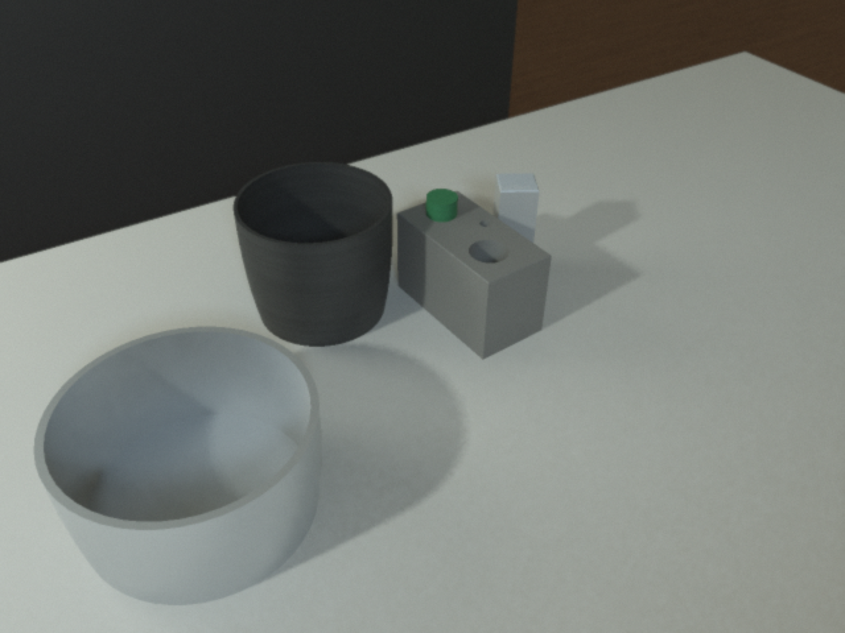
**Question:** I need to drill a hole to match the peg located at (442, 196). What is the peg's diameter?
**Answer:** ~1.6 cm

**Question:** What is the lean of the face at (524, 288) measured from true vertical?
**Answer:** ~0 deg

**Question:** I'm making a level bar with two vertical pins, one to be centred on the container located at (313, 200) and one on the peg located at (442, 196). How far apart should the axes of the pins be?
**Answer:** ~6.5 cm

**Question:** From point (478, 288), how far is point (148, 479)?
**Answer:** ~16.9 cm

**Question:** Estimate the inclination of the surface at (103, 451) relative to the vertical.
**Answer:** ~7 deg

